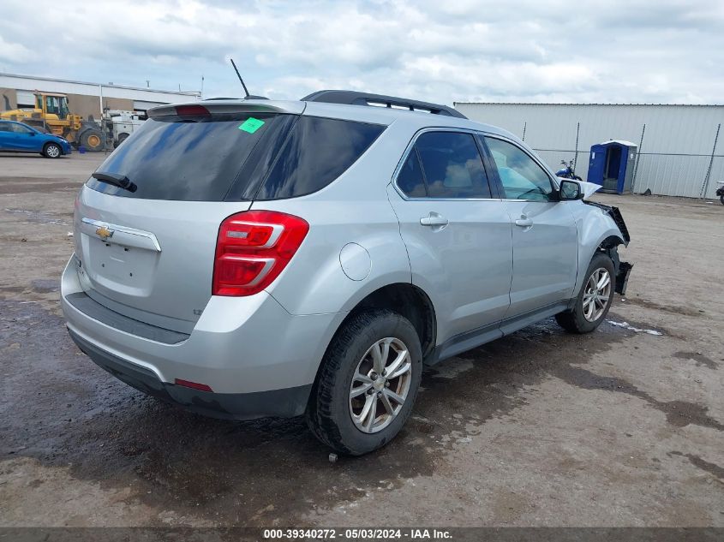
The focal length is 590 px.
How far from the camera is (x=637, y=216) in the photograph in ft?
53.9

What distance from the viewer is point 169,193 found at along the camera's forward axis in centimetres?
276

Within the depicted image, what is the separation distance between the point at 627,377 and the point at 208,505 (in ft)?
10.6

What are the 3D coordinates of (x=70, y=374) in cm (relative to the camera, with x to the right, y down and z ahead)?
(-200, 71, 402)

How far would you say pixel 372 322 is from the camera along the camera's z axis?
9.55 ft

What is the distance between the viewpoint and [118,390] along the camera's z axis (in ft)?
12.5

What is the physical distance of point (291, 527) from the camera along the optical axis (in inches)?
99.3

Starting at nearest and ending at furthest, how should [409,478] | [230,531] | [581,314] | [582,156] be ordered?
[230,531] < [409,478] < [581,314] < [582,156]

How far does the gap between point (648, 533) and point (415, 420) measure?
1367 mm

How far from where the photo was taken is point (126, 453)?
3061 mm

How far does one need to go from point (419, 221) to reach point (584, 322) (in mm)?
2769

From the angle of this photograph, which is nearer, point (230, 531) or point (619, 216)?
point (230, 531)

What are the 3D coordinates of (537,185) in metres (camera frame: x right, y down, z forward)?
(1.33, -0.65, 4.45)

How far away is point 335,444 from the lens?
115 inches

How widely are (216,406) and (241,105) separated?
4.72ft

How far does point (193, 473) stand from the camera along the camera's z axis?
2898 mm

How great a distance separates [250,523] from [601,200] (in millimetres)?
21999

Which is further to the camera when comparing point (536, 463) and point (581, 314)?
point (581, 314)

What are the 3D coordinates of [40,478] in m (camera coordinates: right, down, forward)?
(-1.54, 0.99, 2.81)

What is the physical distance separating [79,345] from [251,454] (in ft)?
3.60

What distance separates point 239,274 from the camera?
248 cm

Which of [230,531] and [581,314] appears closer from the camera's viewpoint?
[230,531]

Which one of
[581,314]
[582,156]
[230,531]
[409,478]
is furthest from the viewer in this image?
[582,156]
